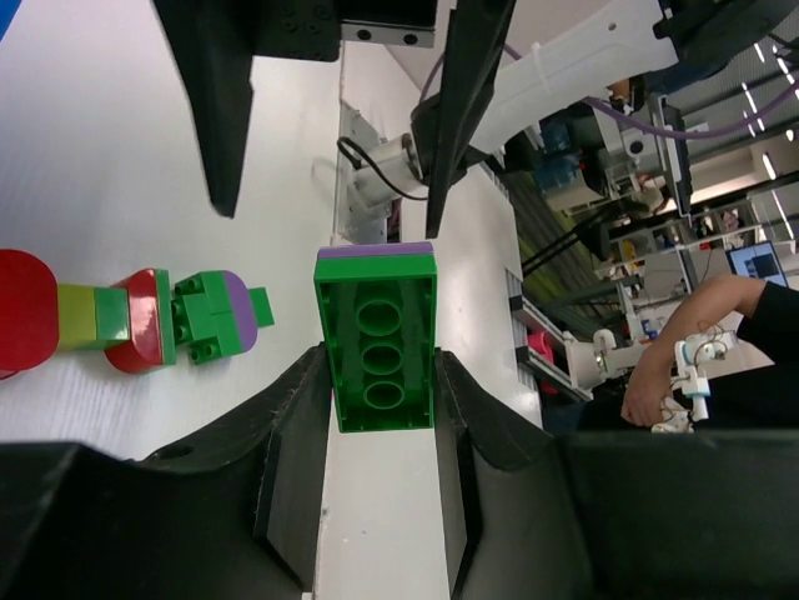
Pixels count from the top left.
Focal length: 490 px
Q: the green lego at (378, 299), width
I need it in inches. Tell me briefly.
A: The green lego at (378, 299) is roughly 1.2 in across.
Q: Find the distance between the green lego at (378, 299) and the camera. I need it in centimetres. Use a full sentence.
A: The green lego at (378, 299) lies at roughly 12.9 cm from the camera.
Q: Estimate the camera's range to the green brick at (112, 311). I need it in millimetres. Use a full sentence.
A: The z-distance from the camera to the green brick at (112, 311) is 285 mm.
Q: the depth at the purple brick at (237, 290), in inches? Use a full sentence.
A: The z-distance from the camera to the purple brick at (237, 290) is 14.5 in.
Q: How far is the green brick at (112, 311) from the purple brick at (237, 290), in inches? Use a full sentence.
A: In the real scene, the green brick at (112, 311) and the purple brick at (237, 290) are separated by 3.8 in, point to point.
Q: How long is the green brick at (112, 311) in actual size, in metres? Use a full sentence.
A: The object referred to as the green brick at (112, 311) is roughly 0.033 m long.
